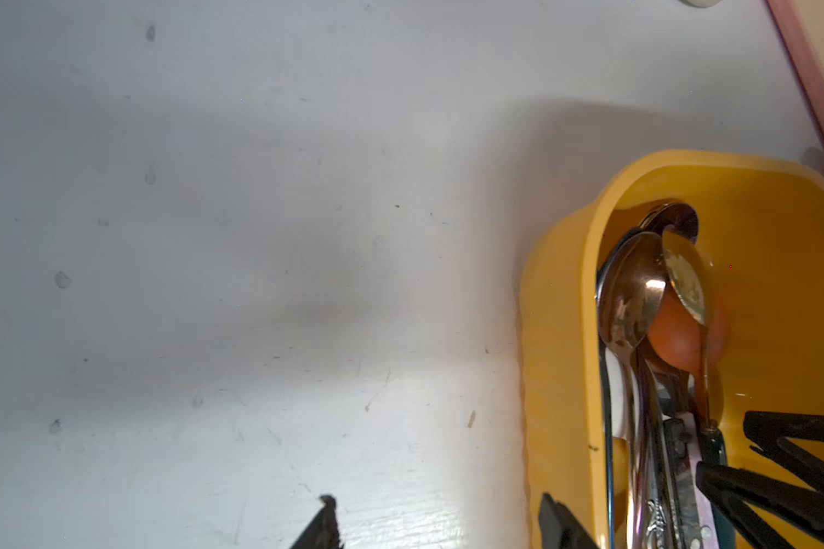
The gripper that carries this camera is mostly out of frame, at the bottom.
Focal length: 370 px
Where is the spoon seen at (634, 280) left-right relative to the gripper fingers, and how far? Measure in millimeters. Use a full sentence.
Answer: Lining my fingers up with the spoon seen at (634, 280) takes a sideways move of 88 mm to the right.
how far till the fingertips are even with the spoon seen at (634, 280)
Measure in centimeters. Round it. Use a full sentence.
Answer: The remaining forward travel before the fingers are even with the spoon seen at (634, 280) is 9 cm.
